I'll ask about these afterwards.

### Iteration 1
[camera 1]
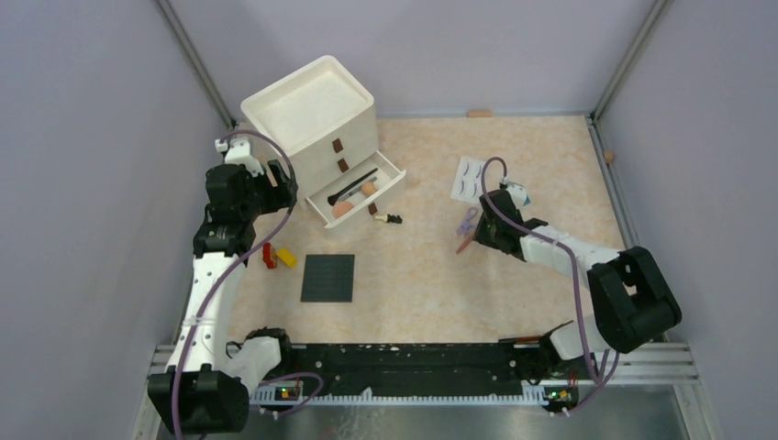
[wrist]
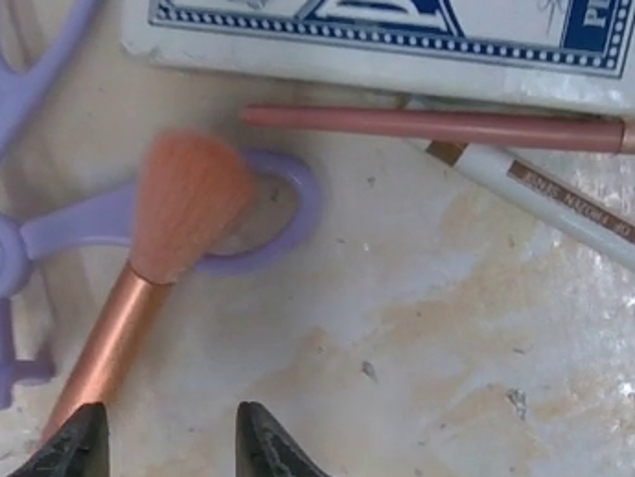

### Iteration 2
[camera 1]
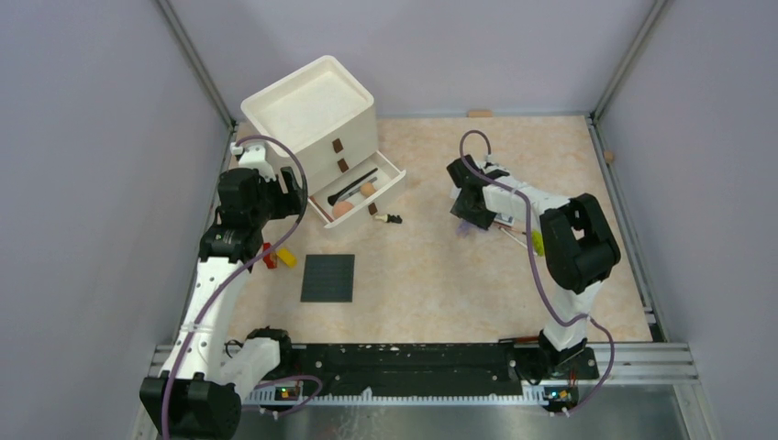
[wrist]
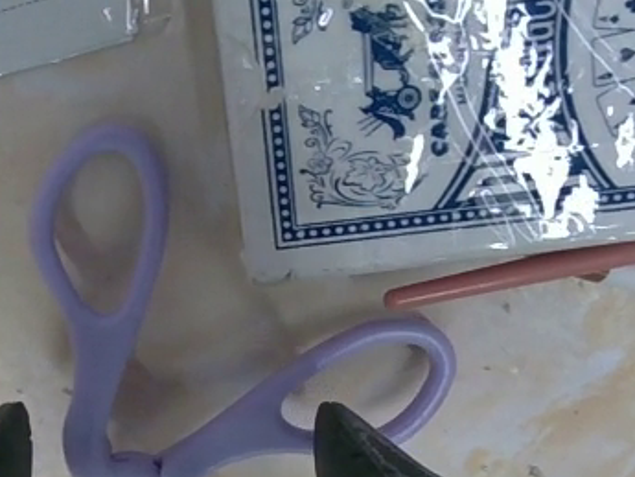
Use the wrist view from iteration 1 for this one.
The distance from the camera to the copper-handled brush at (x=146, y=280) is 5.9 inches.
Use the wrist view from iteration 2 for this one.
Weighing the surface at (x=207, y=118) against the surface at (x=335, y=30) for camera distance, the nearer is the surface at (x=335, y=30).
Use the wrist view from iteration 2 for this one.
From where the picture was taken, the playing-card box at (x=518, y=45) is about 5.0 inches away.
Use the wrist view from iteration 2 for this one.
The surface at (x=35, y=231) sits 5.7 inches from the camera.
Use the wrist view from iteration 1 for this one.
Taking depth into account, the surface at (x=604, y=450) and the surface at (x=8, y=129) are 5.4 inches apart.
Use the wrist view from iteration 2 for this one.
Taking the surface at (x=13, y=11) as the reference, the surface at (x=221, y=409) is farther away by 1.1 inches.
